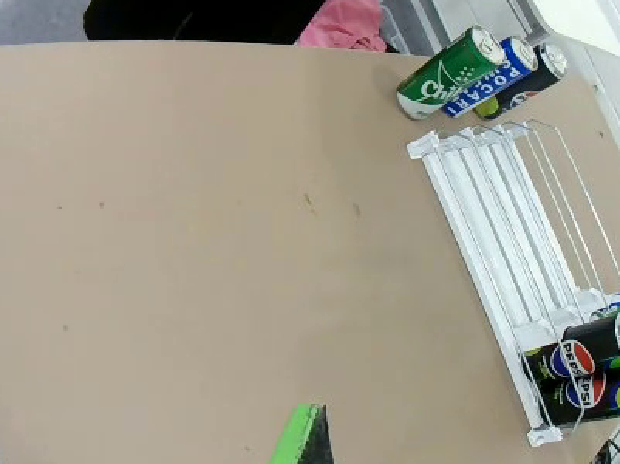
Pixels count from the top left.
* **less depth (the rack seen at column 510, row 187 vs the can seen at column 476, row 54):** The can
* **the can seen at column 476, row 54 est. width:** 0.044 metres
